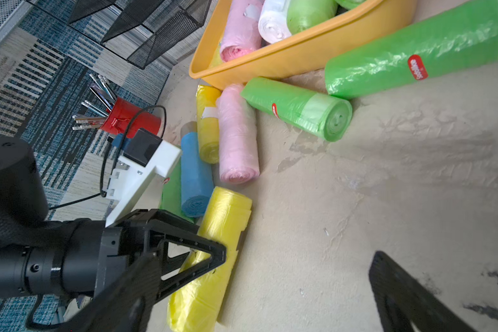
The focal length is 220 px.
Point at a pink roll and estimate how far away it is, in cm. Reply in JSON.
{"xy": [239, 167], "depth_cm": 26.2}
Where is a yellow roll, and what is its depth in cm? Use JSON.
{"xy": [207, 94], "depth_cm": 38.5}
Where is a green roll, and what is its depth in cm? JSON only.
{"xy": [319, 113], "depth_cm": 21.1}
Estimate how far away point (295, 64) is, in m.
0.274
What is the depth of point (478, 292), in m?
0.130
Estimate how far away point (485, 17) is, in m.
0.146
